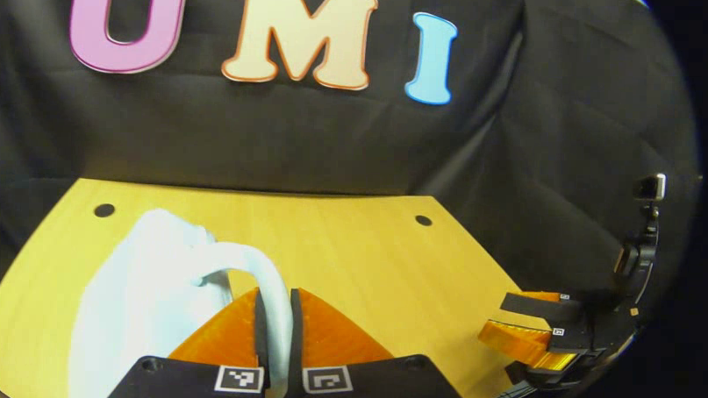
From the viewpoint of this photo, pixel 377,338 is 16.9 inches away.
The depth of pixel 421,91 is 27.7 inches.
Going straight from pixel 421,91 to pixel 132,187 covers 32.3 inches.
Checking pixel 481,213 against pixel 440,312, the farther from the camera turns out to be pixel 481,213.
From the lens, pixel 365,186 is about 32.7 inches away.
